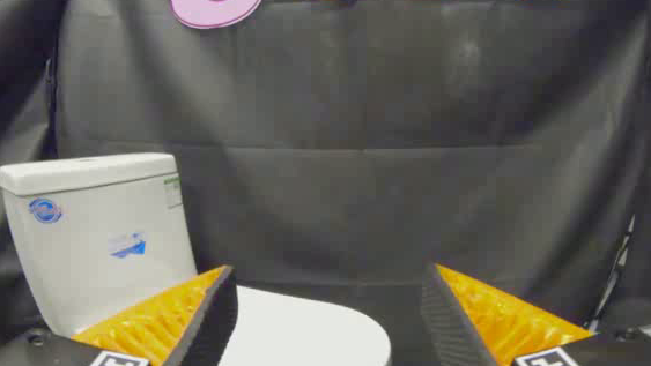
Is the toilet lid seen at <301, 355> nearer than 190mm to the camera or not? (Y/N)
N
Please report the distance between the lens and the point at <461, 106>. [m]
Depth: 0.749m.
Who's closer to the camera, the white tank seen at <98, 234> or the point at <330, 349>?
The point at <330, 349>, it seems.
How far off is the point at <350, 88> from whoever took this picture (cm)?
That's 76.4cm.
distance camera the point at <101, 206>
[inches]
Maybe 22.1in.
